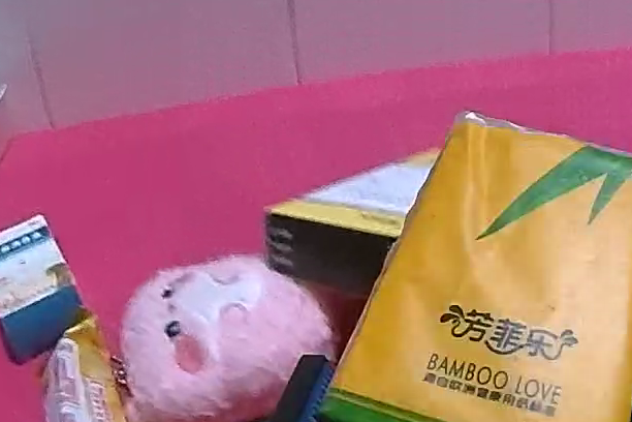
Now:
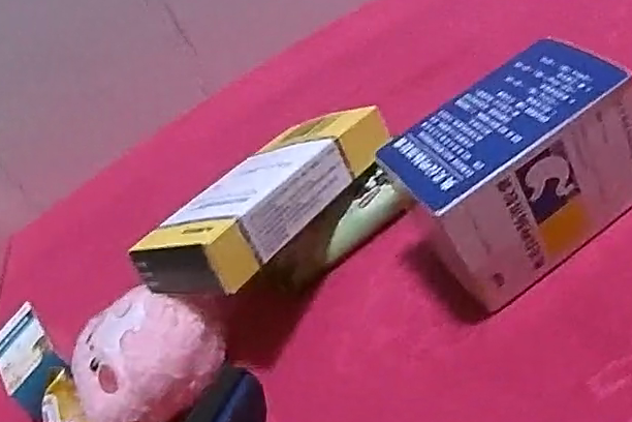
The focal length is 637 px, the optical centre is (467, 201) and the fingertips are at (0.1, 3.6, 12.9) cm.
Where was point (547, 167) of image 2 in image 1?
out of view
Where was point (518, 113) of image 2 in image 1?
out of view
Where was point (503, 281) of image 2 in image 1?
out of view
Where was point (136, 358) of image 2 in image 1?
[242, 342]
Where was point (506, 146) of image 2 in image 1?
out of view
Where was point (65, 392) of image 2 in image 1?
[90, 344]
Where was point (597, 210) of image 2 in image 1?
out of view
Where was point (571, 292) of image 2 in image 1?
out of view
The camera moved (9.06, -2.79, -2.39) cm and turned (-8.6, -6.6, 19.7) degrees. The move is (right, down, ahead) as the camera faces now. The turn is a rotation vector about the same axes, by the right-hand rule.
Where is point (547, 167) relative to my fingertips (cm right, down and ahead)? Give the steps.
Match in image 1: out of view, so can't triangulate
Depth by eye ≈ 19.3 cm
Right of the camera = (x - centre x) · depth / focal length = (547 - 467) · 19.3 / 637 = 2.4 cm
Down from the camera = (y - centre y) · depth / focal length = (167 - 201) · 19.3 / 637 = -1.0 cm
Offset = (right, down, depth) - fingertips = (2.4, -1.0, 19.3) - (0.1, 3.6, 12.9) = (2.3, -4.6, 6.4) cm
Between the fingers? no
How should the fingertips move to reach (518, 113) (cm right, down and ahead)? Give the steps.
Match in image 1: out of view, so can't triangulate
Depth by eye ≈ 20.2 cm
Right of the camera = (x - centre x) · depth / focal length = (518 - 467) · 20.2 / 637 = 1.6 cm
Down from the camera = (y - centre y) · depth / focal length = (113 - 201) · 20.2 / 637 = -2.8 cm
Offset = (right, down, depth) - fingertips = (1.6, -2.8, 20.2) - (0.1, 3.6, 12.9) = (1.5, -6.4, 7.3) cm
Between the fingers? no
